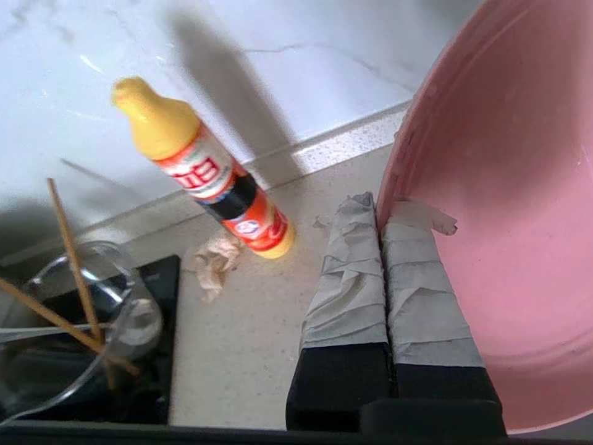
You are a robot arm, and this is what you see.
Judging by eye, the spot at pixel (272, 217) is 430 mm from the camera.
As for the spot at pixel (276, 122) and the spot at pixel (176, 42), the farther away is the spot at pixel (276, 122).
Measured from the camera, the spot at pixel (327, 102) is 440 mm away.
The distance of the spot at pixel (176, 42) from the spot at pixel (276, 122) is about 129 mm.
The spot at pixel (112, 240) and the spot at pixel (227, 36) differ in depth, and the closer of them is the spot at pixel (227, 36).
From where the picture was taken, the spot at pixel (327, 92) is about 431 mm away.
